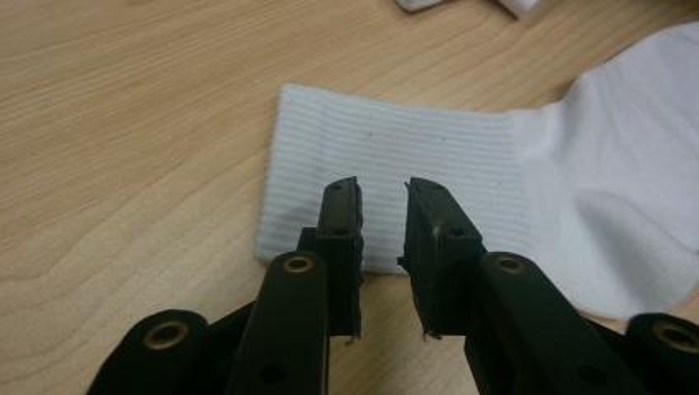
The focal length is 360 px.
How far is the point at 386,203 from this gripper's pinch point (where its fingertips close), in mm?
21

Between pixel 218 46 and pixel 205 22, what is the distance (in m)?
0.02

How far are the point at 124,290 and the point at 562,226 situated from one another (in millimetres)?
156

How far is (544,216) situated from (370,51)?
0.10 m

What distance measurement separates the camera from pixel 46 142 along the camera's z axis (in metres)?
0.14

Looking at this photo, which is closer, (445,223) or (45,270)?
(445,223)

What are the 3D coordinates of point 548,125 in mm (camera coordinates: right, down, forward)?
(85, -30, 150)

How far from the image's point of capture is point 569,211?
0.444 feet

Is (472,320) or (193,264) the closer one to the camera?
(472,320)

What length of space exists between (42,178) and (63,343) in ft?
0.20

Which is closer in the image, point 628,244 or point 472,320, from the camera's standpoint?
point 472,320

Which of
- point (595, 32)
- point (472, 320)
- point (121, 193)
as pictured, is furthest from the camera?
point (595, 32)

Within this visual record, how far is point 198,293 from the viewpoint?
0.384ft

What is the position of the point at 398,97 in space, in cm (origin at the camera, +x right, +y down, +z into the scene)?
(2.2, -4.3, 15.5)

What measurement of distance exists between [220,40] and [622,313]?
19.4 centimetres

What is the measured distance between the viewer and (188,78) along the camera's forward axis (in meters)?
0.15

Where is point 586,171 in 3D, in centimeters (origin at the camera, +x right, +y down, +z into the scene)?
(9.5, -1.0, 14.2)

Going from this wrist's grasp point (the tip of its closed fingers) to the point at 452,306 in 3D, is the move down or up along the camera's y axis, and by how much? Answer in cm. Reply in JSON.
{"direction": "down", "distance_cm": 1.7}

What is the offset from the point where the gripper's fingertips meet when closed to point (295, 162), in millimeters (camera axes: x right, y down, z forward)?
(-30, -20, 21)

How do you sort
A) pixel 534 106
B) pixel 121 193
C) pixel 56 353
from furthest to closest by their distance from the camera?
pixel 534 106
pixel 121 193
pixel 56 353

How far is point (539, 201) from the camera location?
0.445ft

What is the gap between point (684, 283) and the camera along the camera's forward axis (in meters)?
0.12

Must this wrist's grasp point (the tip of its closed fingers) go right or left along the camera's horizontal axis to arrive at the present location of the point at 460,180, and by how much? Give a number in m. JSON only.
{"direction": "right", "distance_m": 0.033}

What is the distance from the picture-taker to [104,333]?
11.0 centimetres

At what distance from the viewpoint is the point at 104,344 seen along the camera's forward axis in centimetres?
10.9

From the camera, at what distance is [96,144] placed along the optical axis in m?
0.14
